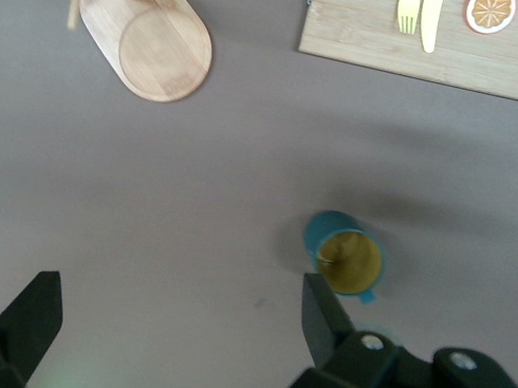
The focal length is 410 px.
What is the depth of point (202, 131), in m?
0.58
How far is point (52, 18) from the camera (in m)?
0.58
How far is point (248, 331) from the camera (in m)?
0.59
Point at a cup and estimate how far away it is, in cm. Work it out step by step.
Position in the image: (346, 254)
Edge pixels: (311, 221), (374, 284)
Size in pixels = √((374 − 311)² + (284 − 221)²) = 89 px
Physical size ≈ 11.2 cm
Distance = focal length × physical size ÷ size in pixels = 410 × 11.2 ÷ 89 = 51.6 cm
